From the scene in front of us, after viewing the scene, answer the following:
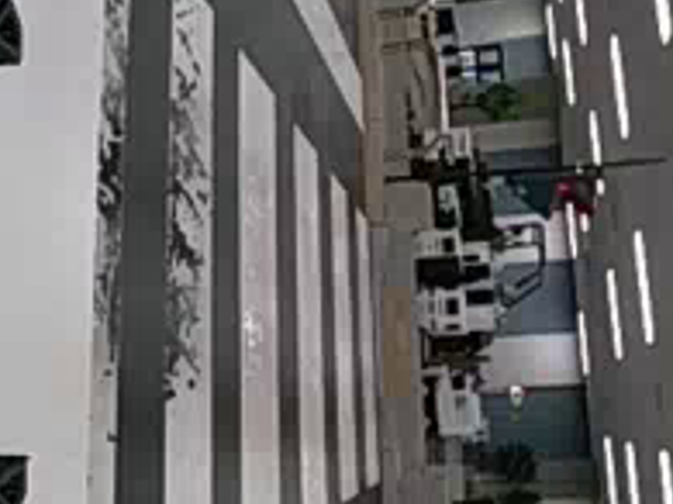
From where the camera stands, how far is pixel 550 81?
14.778 m

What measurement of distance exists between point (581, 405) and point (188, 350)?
13440mm

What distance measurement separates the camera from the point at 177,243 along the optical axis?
104.23 inches

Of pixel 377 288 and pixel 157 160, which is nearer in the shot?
pixel 157 160

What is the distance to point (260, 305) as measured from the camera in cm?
351.4

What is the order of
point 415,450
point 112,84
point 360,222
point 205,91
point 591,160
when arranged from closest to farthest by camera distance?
point 112,84 < point 205,91 < point 360,222 < point 415,450 < point 591,160

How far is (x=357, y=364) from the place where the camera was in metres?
5.762

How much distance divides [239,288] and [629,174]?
6.834m

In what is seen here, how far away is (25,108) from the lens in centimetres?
56.6

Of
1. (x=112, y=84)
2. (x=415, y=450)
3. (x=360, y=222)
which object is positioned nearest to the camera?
(x=112, y=84)

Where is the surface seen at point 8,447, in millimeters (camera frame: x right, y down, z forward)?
(-230, 136, 511)

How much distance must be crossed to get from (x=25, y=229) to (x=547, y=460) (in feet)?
50.208

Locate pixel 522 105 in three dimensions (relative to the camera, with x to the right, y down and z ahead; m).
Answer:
(3.622, -2.877, 14.879)

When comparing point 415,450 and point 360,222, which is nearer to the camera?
point 360,222

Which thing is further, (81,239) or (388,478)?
(388,478)

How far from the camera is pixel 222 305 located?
303.8 centimetres

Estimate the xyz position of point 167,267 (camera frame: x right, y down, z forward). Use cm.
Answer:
(-58.2, 5.3, 254.6)

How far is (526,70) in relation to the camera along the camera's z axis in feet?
48.802

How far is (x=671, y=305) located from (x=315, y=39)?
4.437m

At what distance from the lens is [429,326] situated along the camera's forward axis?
9.432 meters

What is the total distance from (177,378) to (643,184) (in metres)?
6.879

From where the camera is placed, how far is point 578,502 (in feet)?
47.038

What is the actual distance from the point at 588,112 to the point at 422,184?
206.77 inches
